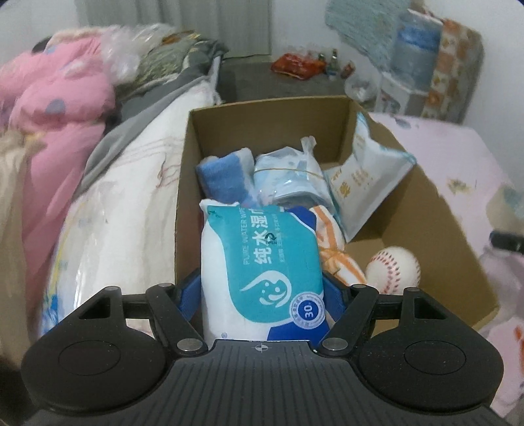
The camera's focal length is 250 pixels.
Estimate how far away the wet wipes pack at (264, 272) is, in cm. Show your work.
Actual size ≈ 6.4 cm
Opposite edges: (201, 272), (322, 272)
Apparent size = 322 − 201 = 121 px
Depth = focal length × actual size ÷ apparent size = 250 × 6.4 ÷ 121 = 13.2 cm
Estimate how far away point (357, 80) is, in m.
1.520
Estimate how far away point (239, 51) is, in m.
2.310
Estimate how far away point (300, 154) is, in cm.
32.3
